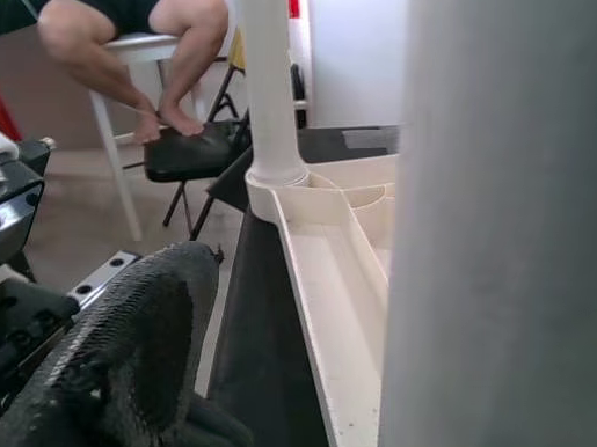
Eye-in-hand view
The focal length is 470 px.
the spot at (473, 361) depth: 5.2 cm
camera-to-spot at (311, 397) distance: 25.2 cm
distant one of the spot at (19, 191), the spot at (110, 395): the spot at (19, 191)
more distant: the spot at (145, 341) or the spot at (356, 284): the spot at (356, 284)
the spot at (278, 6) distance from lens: 35.6 cm
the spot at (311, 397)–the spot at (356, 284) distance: 8.2 cm
